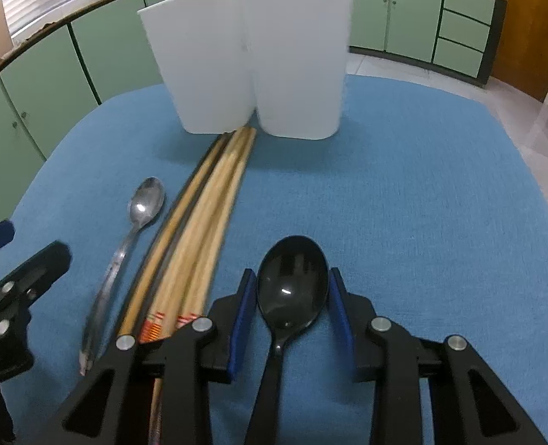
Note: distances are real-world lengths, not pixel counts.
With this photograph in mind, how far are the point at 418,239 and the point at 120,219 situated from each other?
22.0cm

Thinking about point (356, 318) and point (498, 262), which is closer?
point (356, 318)

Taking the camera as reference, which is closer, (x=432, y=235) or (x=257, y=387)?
(x=257, y=387)

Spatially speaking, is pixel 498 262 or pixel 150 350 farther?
pixel 498 262

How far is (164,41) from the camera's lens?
134 mm

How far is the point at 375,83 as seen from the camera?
0.855 ft

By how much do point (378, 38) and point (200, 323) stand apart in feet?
6.66

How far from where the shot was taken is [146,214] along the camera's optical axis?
0.17 metres

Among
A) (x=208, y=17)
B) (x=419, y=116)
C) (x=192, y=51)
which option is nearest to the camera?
(x=208, y=17)

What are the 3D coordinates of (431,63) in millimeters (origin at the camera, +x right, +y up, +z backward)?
(1126, 1149, -1345)

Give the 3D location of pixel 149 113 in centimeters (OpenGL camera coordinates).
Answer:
(-15.9, 13.4, -27.7)

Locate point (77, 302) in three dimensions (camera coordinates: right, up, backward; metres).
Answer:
(-0.148, -0.061, -0.145)

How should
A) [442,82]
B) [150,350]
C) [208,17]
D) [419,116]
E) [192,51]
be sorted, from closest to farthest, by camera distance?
[150,350], [208,17], [192,51], [419,116], [442,82]

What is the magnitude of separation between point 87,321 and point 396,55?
6.854 ft

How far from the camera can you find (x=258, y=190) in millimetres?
183

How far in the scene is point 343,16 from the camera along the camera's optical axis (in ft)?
0.35

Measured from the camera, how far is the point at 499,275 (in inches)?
4.78

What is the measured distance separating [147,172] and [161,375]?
18.9cm

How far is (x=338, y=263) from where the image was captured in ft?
0.48

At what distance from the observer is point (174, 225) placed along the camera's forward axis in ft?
0.54

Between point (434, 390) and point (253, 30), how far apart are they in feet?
0.65

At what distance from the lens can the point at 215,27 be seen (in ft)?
0.42

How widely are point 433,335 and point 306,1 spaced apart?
0.20m
